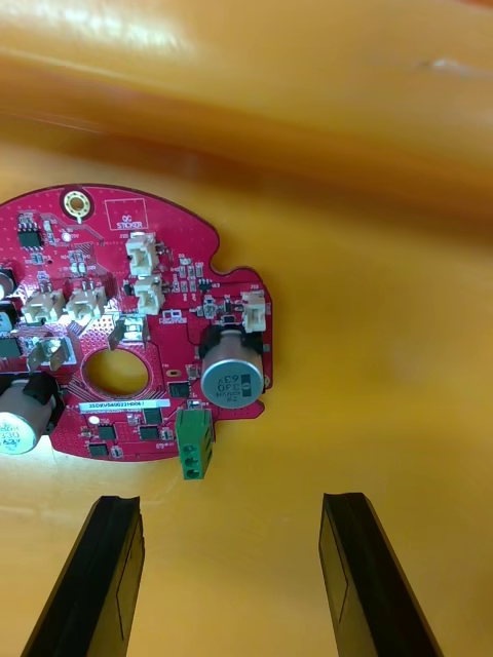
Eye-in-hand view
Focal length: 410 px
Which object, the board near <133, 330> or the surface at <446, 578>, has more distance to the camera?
I'd go with the surface at <446, 578>.
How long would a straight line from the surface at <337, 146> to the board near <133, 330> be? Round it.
The distance is about 0.07 metres.
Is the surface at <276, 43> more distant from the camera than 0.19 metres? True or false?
false
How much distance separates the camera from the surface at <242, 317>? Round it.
Depth: 0.11 metres.
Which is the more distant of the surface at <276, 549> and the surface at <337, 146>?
The surface at <276, 549> is more distant.
